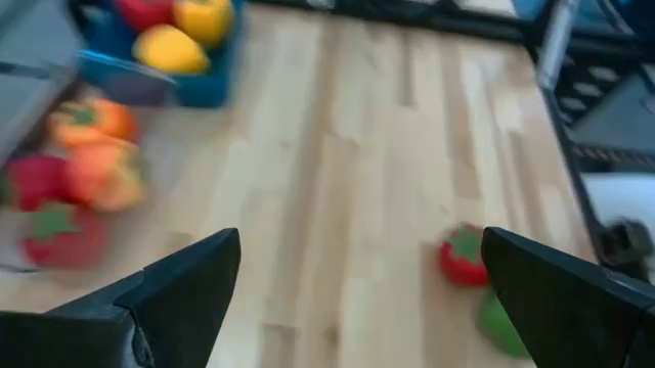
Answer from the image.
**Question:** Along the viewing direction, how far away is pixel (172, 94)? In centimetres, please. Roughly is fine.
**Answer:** around 45 cm

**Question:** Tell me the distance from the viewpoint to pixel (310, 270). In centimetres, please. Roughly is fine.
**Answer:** around 37 cm

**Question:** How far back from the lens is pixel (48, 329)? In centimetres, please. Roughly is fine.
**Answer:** around 4 cm

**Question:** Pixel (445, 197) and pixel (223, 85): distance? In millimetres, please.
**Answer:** around 335 mm

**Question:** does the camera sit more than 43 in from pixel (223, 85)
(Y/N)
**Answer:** N

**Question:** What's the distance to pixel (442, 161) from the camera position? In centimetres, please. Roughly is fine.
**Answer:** around 48 cm

